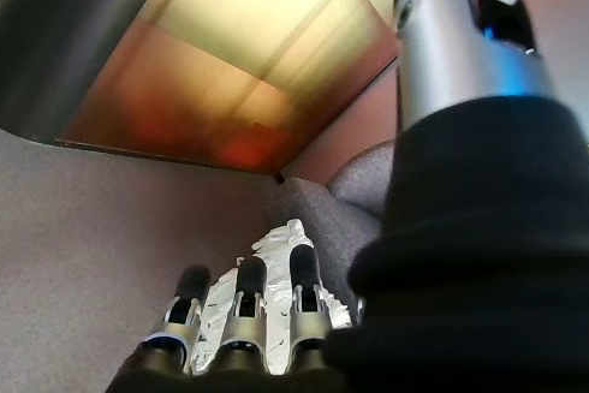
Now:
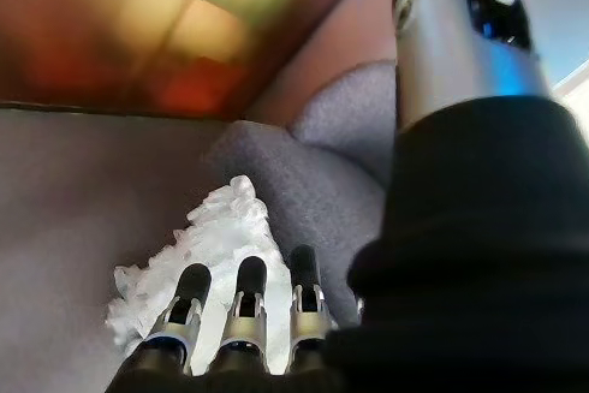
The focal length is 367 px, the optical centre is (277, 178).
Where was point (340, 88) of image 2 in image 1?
[371, 158]
